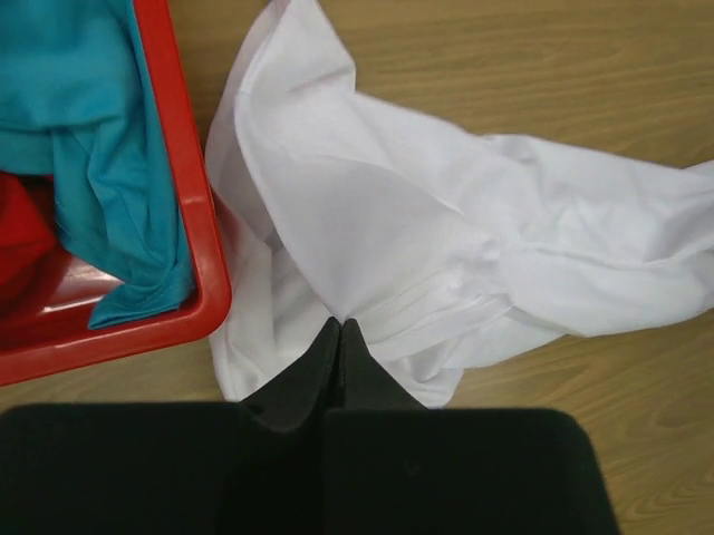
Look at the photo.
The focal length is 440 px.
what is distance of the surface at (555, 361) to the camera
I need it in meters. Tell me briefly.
The distance from the camera to the surface at (555, 361) is 0.336 m.
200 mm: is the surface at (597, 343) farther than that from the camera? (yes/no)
Yes.
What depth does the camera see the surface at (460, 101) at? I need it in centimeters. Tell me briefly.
The surface at (460, 101) is at a depth of 30.5 cm.
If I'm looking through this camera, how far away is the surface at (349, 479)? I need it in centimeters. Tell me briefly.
The surface at (349, 479) appears at a camera distance of 3.0 cm.
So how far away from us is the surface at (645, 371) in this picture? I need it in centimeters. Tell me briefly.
From where the picture was taken, the surface at (645, 371) is about 36.0 cm away.
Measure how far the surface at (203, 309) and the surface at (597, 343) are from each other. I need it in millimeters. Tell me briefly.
Straight-line distance, the surface at (203, 309) to the surface at (597, 343): 303 mm.
